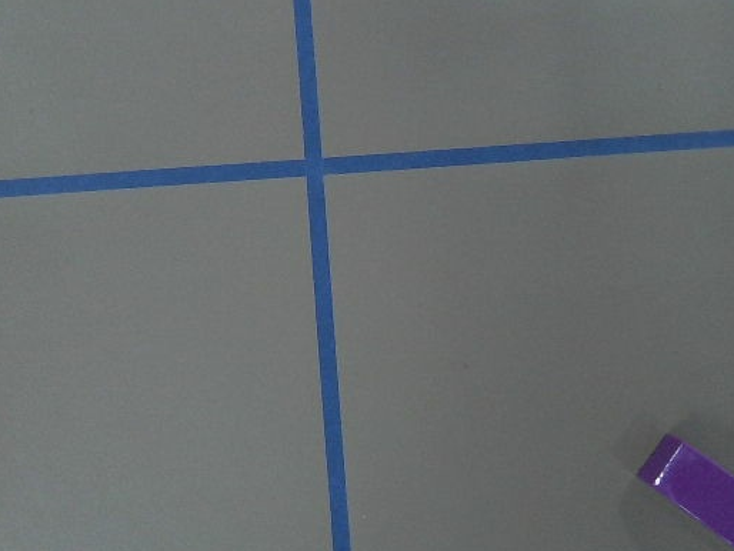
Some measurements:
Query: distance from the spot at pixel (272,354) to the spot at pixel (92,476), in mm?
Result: approximately 122 mm
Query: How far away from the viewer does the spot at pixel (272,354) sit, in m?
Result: approximately 0.378 m
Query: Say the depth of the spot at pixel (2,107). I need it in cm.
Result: approximately 37.2 cm
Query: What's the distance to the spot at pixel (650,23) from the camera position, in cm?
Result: approximately 38.5 cm
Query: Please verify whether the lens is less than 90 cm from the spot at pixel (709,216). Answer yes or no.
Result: yes
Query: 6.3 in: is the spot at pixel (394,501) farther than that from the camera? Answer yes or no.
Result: yes
